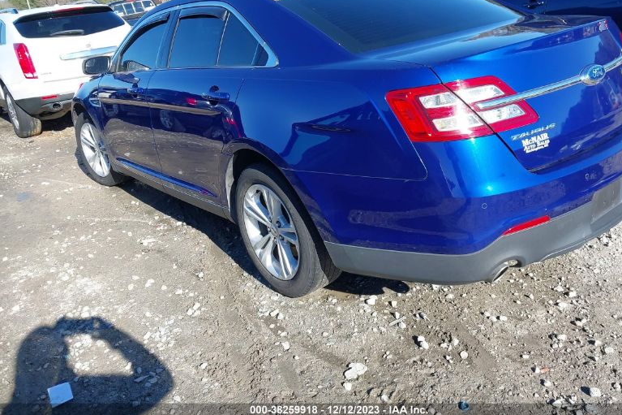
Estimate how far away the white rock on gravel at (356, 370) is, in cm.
257.3
